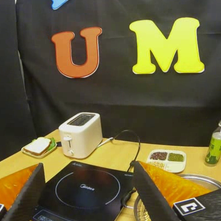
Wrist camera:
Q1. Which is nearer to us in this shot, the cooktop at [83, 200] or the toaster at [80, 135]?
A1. The cooktop

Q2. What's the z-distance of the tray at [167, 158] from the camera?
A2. Roughly 0.644 metres

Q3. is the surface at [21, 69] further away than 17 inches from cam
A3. Yes

